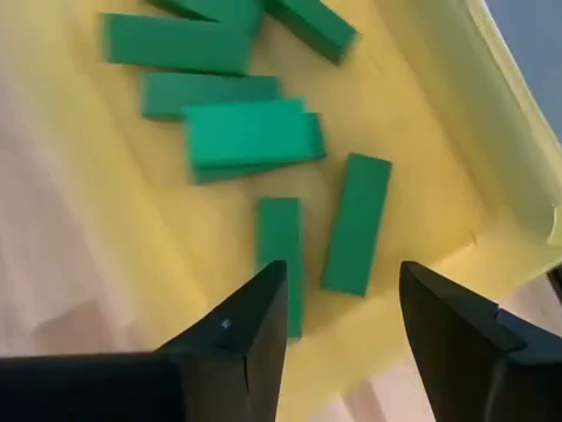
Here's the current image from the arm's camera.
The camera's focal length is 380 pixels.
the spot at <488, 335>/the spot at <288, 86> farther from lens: The spot at <288, 86>
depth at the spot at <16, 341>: 213 mm
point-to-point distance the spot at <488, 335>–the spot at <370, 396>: 166 mm
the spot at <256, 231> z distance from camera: 213 mm
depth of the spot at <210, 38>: 202 mm
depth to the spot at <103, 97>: 221 mm
